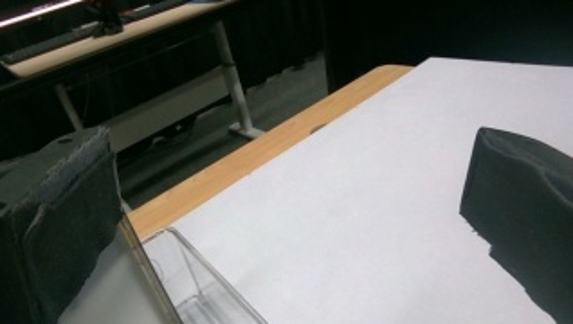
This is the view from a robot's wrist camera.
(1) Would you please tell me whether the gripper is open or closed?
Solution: The gripper is open, with its two fingers spread wide apart.
(2) Is the surface at (134, 110) nearer than 11 ft to the camera or not? Return a boolean.
Solution: true
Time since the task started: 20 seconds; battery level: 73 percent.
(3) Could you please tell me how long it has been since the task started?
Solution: 20 seconds
(4) How much distance separates the camera from the surface at (420, 209)? Answer in a sentence.
Solution: The camera is 1.2 ft from the surface at (420, 209).
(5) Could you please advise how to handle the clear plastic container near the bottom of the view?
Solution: Grip it gently by its rim or sides, as thin clear plastic may crack or bend if squeezed too hard.
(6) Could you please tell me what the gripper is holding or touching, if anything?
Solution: There doesn't appear to be anything held between the gripper's two dark fingers.
